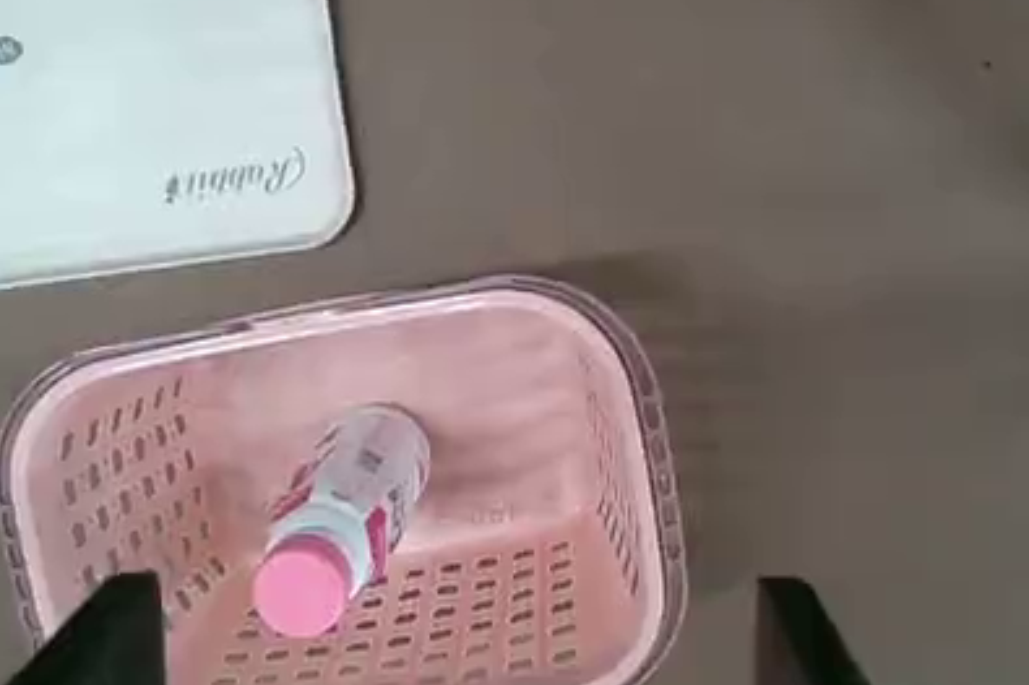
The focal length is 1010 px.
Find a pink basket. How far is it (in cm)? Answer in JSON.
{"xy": [506, 454], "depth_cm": 61.3}
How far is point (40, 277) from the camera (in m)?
0.611
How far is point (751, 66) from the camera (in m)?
0.592
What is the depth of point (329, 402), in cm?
61.4
